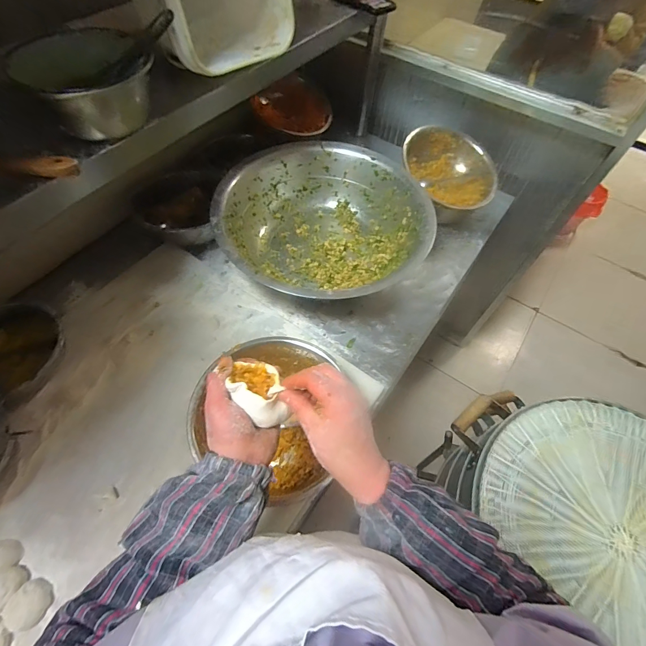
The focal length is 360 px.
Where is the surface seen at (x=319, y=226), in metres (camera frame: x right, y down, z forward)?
(-0.011, -0.259, 0.963)

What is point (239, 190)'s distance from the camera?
86.9 cm

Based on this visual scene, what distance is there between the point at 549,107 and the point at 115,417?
1.243 m

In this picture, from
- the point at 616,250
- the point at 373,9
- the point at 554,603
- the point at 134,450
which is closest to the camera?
the point at 554,603

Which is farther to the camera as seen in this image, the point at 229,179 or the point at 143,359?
the point at 229,179

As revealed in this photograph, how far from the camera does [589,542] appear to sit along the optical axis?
672 mm

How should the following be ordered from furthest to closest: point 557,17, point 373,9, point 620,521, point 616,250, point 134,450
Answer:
point 616,250 > point 557,17 > point 373,9 > point 620,521 > point 134,450

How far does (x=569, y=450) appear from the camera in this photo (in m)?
0.754

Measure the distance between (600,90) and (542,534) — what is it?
52.70 inches

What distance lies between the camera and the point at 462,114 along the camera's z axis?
1059mm

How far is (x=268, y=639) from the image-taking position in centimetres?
19.3

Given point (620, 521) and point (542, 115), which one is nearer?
point (620, 521)

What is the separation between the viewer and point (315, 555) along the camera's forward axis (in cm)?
25.2

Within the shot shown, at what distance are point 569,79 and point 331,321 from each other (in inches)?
45.26

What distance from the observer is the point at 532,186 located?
1.069 metres

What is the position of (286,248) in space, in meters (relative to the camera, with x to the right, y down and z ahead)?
(-0.096, -0.192, 0.920)

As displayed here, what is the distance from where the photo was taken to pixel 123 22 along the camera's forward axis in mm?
636

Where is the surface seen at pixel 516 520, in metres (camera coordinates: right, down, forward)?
(0.363, 0.372, 0.680)

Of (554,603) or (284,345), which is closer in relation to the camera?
(554,603)

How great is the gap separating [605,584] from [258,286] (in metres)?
0.878

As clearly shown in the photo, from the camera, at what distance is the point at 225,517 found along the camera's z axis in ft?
1.039

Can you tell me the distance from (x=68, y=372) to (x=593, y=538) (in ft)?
3.388

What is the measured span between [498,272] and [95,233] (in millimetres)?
1245
